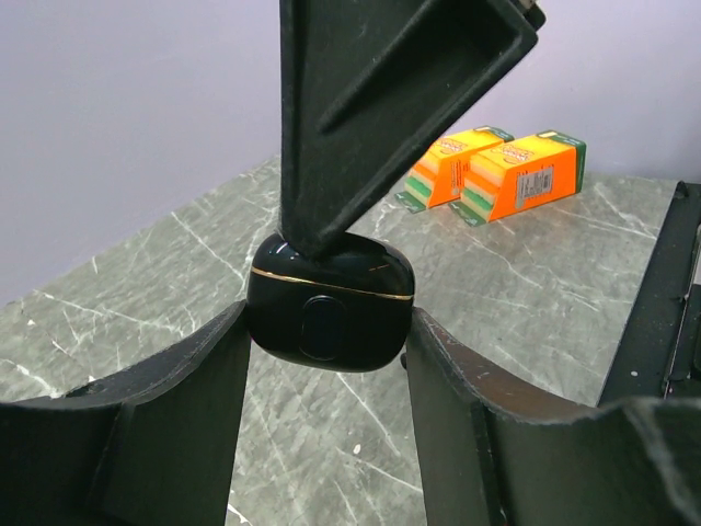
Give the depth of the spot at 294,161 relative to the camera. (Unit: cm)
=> 11.6cm
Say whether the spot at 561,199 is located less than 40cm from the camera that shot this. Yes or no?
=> No
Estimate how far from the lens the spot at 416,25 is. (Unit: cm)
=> 10.4cm
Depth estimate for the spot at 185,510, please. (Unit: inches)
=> 3.4in
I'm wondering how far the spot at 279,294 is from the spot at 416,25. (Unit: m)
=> 0.081m
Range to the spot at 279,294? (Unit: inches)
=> 5.1in
